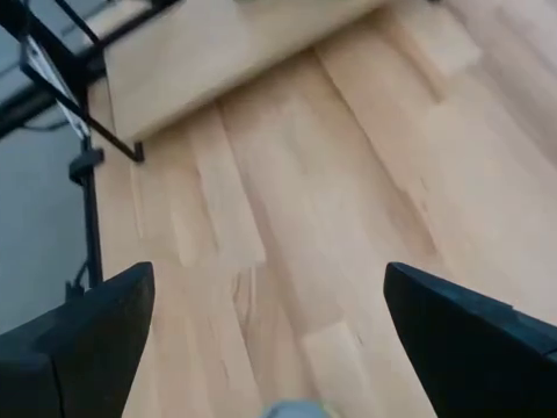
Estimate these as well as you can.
Question: Distance of the spot at pixel (x=87, y=95) from camera < 0.4 m? (Y/N)
Answer: N

Question: Distance of the spot at pixel (x=396, y=402) from camera < 0.4 m? (Y/N)
Answer: Y

Question: Distance of the spot at pixel (x=404, y=168) from camera < 0.8 m? (Y/N)
Answer: Y

Question: Distance of the spot at pixel (x=6, y=77) from camera < 1 m? (Y/N)
Answer: N

Question: Distance of the spot at pixel (x=103, y=66) from camera < 1.3 m? (Y/N)
Answer: Y

Question: Distance of the spot at pixel (x=77, y=153) from camera < 0.3 m? (Y/N)
Answer: N

Question: How far from the camera would you say the spot at pixel (x=123, y=341) is in m?
Answer: about 0.081 m

Question: What is the direct line distance between the spot at pixel (x=123, y=341) and the spot at pixel (x=6, y=77) in m?
Answer: about 3.119 m

